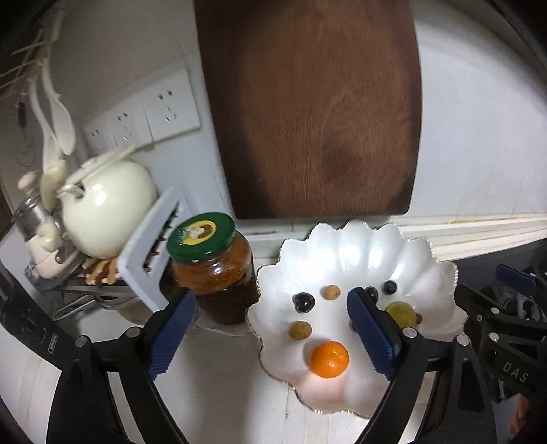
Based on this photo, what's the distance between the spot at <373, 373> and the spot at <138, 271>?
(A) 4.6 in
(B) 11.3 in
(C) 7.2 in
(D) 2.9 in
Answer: B
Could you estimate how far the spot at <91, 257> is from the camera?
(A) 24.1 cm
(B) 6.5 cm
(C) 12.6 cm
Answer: A
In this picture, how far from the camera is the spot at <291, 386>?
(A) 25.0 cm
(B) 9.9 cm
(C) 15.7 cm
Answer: C
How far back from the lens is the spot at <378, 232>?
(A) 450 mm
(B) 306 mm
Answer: B
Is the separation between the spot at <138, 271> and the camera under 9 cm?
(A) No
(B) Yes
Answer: A
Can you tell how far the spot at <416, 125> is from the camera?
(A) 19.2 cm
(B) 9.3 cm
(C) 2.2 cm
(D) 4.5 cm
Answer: A
